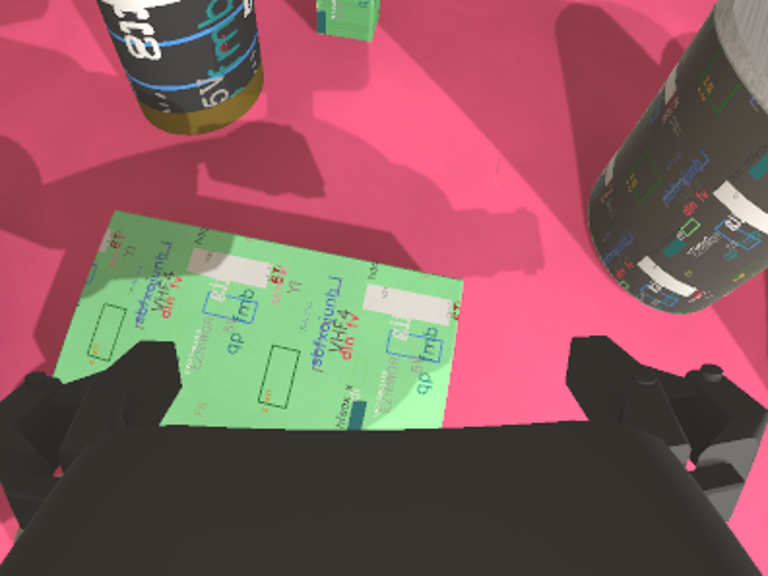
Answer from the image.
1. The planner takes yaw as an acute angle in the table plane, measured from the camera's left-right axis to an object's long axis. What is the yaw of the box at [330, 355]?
10°.
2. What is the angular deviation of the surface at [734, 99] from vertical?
0°.
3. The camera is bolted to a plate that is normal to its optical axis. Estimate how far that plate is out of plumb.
68°.
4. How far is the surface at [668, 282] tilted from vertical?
0°.
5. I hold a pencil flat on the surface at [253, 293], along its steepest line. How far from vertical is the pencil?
90°.
